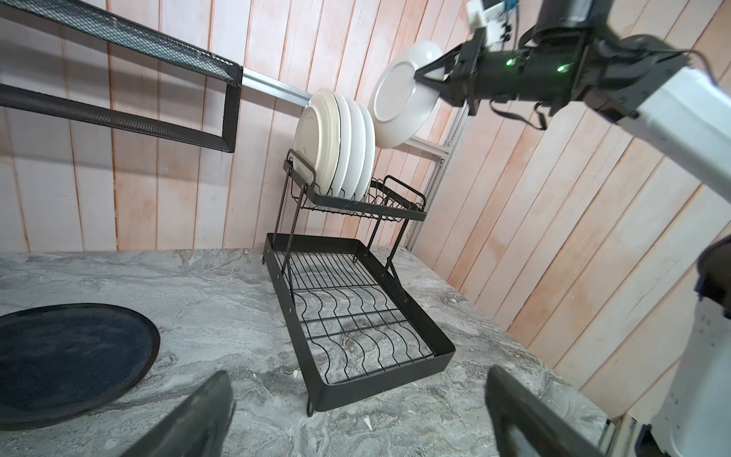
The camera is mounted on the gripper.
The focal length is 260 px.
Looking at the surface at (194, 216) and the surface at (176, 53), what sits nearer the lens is the surface at (176, 53).
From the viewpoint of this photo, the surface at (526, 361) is 647 millimeters away.
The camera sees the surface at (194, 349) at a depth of 401 millimeters.
